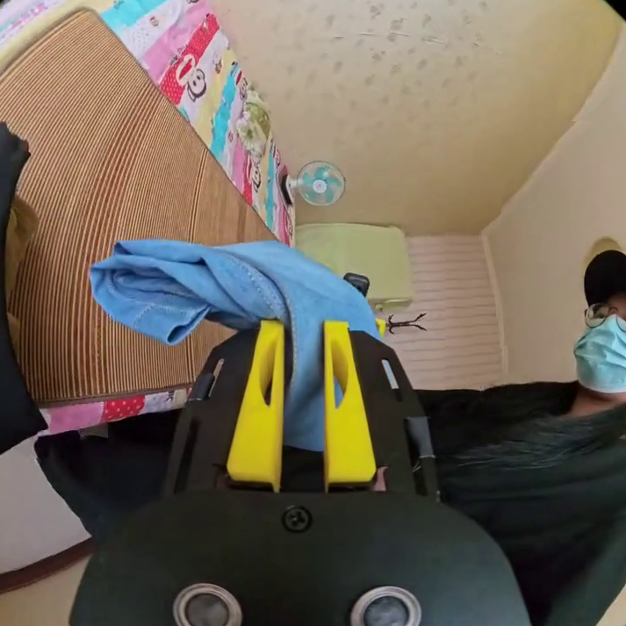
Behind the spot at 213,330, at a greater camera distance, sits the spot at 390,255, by one hundred seventy-four centimetres.
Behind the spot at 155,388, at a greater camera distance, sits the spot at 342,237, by one hundred ninety-seven centimetres.
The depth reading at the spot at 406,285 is two hundred forty-two centimetres.
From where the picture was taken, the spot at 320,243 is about two hundred forty-three centimetres away.
